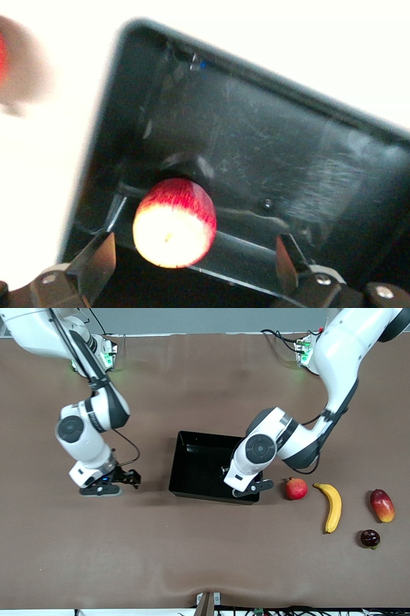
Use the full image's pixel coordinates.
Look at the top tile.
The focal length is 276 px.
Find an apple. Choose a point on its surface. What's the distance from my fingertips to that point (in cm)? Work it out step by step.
Where the fingertips would meet: pixel (195, 248), depth ≈ 16.4 cm
Apple: pixel (175, 221), depth ≈ 22.4 cm
Ahead = object depth − fingertip depth = 22.4 − 16.4 = 6.0 cm
Right of the fingertips ≈ -2.0 cm
Down from the fingertips ≈ 0.1 cm
Total distance = √(ahead² + right² + down²) = √(6.0² + (-2.0)² + 0.1²) = 6.3 cm
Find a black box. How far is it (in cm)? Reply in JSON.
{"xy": [267, 148], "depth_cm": 27.1}
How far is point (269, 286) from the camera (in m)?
0.326
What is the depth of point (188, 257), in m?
0.231
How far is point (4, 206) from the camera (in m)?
0.298
